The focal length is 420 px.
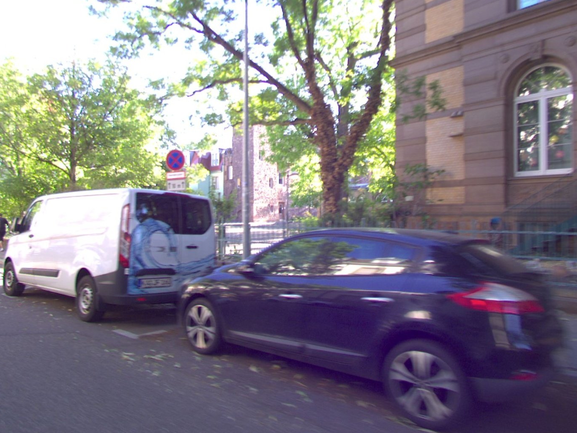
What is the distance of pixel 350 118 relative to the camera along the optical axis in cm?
1085

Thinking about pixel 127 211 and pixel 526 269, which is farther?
pixel 127 211

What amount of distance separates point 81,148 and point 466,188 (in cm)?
1577

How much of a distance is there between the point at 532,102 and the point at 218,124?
34.0ft

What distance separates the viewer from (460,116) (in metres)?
13.2

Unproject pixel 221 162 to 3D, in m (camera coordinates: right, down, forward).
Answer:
(-9.41, -7.39, 58.91)

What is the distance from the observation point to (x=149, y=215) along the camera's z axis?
6.01m

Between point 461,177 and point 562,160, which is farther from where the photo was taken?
point 461,177

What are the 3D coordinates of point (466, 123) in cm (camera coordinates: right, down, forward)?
(540, -276, 1285)

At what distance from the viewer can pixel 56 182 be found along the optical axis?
65.7 ft

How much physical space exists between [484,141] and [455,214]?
2.32 meters

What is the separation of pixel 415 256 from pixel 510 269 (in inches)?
26.7

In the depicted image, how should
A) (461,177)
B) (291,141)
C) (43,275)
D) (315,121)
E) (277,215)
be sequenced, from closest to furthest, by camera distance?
(43,275)
(315,121)
(461,177)
(291,141)
(277,215)

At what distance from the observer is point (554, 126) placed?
39.0 feet

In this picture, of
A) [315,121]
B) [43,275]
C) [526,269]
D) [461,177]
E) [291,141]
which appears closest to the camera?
[526,269]

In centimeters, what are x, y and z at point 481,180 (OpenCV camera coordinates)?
(570, -103, 1250)

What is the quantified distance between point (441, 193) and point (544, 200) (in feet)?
9.76

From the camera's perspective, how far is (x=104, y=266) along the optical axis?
5902mm

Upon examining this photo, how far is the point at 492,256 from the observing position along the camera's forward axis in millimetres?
3265

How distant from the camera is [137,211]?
19.5 feet

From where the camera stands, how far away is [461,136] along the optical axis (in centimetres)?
1321

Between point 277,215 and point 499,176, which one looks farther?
point 277,215

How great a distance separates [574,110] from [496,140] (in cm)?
193
